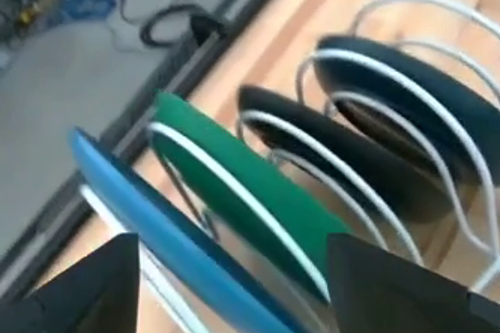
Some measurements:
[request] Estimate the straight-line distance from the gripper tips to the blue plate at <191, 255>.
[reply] approximately 122 millimeters
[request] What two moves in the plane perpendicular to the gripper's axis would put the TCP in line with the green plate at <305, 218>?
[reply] 49 millimeters right, then 49 millimeters down
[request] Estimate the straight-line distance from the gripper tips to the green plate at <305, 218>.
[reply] approximately 142 millimeters
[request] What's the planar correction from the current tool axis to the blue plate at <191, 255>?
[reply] 8 millimeters left, then 60 millimeters down
